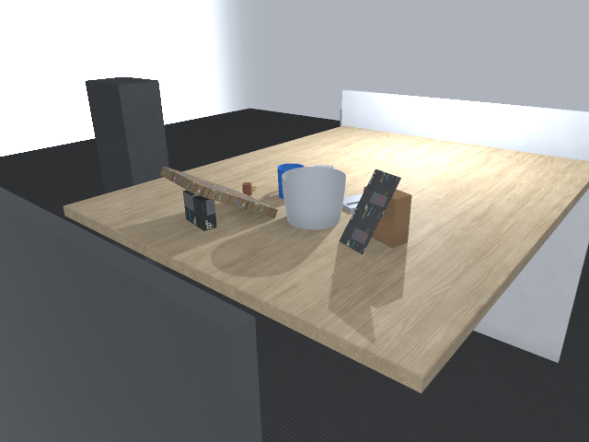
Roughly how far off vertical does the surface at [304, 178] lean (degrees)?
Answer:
4
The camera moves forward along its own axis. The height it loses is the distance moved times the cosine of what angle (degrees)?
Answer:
67
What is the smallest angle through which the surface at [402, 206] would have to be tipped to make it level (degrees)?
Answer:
90
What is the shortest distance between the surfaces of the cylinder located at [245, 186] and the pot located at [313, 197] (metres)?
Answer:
0.170
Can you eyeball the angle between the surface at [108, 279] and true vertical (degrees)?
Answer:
0
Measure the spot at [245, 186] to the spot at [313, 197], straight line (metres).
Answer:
0.302
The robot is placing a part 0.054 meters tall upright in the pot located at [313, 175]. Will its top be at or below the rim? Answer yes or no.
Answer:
yes
